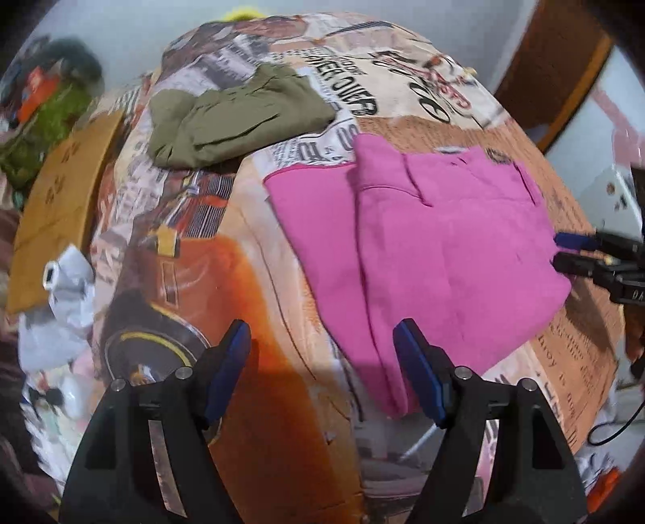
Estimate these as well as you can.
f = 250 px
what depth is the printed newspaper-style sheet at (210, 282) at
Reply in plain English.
From the viewpoint of this photo, the printed newspaper-style sheet at (210, 282) is 0.206 m away.

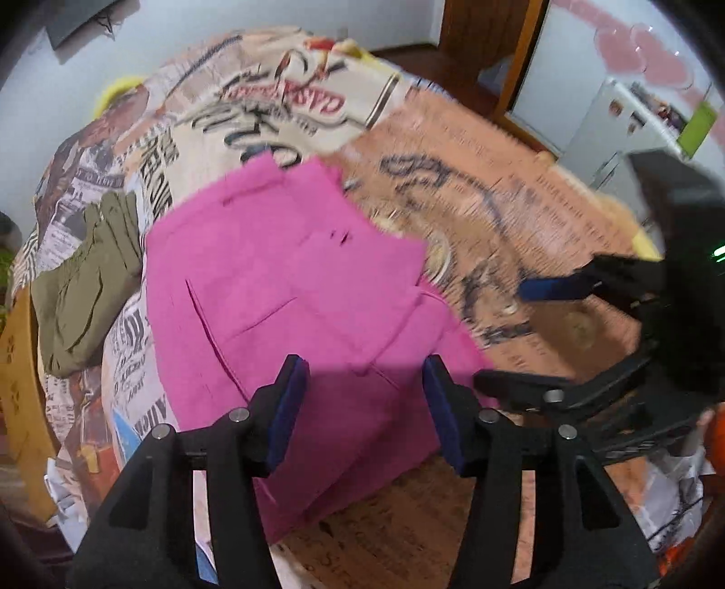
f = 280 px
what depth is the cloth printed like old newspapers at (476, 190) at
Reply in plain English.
From the viewpoint of this photo, the cloth printed like old newspapers at (476, 190) is 0.258 m away.

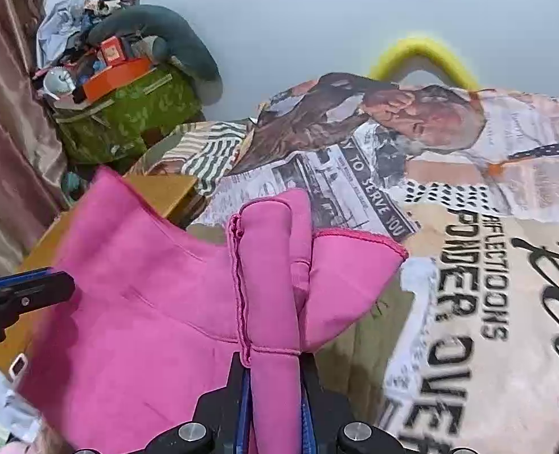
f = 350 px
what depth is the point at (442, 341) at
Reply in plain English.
From the viewpoint of this photo, the point at (442, 341) is 0.257 m away.

